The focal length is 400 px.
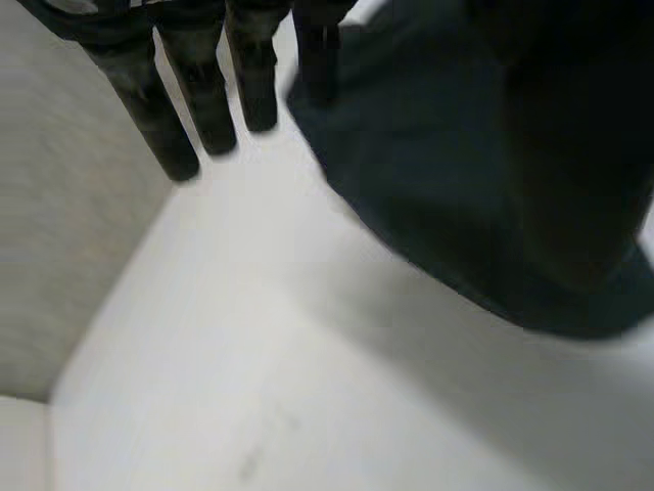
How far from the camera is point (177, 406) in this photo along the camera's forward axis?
0.414 meters

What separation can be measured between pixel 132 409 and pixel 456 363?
415 millimetres

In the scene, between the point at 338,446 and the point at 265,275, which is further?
the point at 265,275

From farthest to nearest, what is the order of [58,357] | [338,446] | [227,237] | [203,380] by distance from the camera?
[58,357] → [227,237] → [203,380] → [338,446]

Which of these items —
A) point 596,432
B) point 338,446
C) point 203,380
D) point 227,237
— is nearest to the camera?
point 596,432

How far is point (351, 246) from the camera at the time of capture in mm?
348

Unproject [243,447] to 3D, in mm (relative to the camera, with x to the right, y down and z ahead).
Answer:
(-67, 159, 319)

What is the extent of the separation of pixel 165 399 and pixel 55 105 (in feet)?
1.695

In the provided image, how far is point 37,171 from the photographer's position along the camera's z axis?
647 mm

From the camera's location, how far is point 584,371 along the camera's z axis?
0.665ft

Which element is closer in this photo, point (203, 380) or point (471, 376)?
point (471, 376)

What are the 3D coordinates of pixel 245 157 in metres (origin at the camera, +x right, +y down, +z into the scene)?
(-0.123, -0.138, 0.602)

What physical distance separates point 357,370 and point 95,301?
25.32 inches

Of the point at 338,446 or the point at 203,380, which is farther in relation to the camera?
the point at 203,380

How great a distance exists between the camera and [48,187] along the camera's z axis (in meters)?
0.660

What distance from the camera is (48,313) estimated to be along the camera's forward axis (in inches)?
27.58

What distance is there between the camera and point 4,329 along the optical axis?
67.0 centimetres

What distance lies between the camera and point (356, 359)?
0.936 ft

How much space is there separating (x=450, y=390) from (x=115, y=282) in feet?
2.290

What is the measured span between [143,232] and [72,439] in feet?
1.178

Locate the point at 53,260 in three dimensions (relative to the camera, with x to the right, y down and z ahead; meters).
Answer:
(-0.474, 0.020, 0.687)

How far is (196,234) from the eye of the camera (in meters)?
0.595

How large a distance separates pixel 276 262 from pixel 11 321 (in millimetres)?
560
